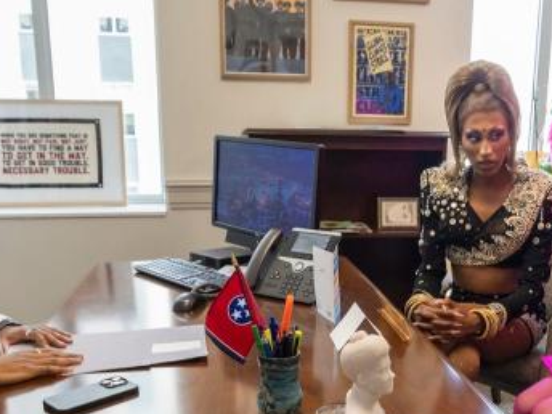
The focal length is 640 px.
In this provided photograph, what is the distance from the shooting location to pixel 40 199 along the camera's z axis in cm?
355

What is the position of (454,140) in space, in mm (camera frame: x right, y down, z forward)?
(601, -210, 2103)

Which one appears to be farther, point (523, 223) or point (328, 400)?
point (523, 223)

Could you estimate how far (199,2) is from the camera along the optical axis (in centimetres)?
339

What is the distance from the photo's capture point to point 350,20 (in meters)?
3.44

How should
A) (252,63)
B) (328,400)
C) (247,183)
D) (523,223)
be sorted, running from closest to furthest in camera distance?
(328,400)
(523,223)
(247,183)
(252,63)

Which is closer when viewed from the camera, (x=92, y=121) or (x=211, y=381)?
(x=211, y=381)

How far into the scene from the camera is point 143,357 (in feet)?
4.41

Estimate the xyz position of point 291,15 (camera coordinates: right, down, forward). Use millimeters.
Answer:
(107, -935, 3418)

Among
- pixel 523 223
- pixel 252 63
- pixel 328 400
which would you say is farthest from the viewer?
pixel 252 63

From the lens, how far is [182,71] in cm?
342

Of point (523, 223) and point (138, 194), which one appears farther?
point (138, 194)

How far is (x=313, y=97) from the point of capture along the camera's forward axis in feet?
11.4

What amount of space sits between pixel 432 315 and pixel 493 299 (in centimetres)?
26

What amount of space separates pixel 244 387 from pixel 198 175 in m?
2.38

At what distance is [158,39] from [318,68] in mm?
799

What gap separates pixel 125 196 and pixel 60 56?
2.82 feet

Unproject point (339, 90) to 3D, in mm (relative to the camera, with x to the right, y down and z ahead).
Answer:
(358, -586, 3469)

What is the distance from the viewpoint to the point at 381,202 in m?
3.00

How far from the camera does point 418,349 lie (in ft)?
4.39

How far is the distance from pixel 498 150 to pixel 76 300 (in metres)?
1.33

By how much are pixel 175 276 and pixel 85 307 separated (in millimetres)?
334

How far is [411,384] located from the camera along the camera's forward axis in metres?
1.14
